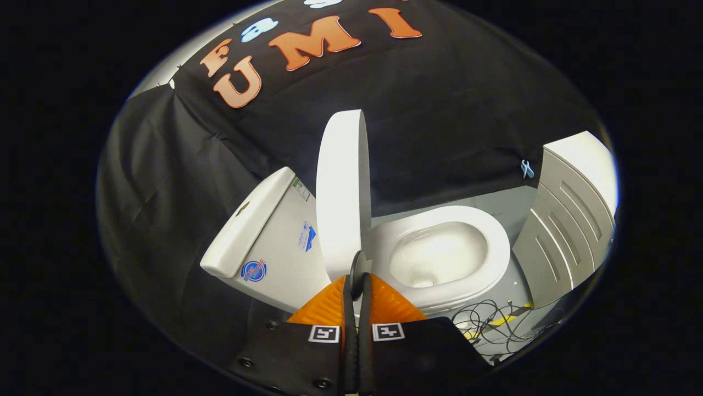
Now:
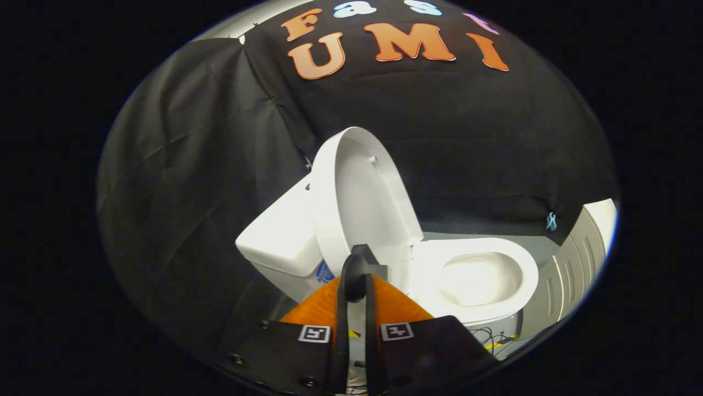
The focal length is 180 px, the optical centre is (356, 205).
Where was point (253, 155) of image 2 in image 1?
[217, 190]
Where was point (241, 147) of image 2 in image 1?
[204, 187]
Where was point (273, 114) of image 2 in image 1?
[221, 149]
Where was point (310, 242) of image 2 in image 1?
[229, 255]
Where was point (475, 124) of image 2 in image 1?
[402, 98]
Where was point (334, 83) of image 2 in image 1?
[261, 104]
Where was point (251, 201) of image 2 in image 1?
hidden
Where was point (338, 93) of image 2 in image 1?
[267, 112]
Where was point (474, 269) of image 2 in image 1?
[437, 243]
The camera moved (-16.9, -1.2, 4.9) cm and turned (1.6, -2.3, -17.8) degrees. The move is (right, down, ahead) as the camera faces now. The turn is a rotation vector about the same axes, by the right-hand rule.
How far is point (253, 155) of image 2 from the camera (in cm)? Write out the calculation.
Same point in image 1: (217, 190)
Lens distortion: too large to triangulate
Depth by eye ≈ 77.5 cm
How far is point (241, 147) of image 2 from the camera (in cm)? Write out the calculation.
Same point in image 1: (204, 187)
Lens distortion: too large to triangulate
Depth by eye ≈ 70.9 cm
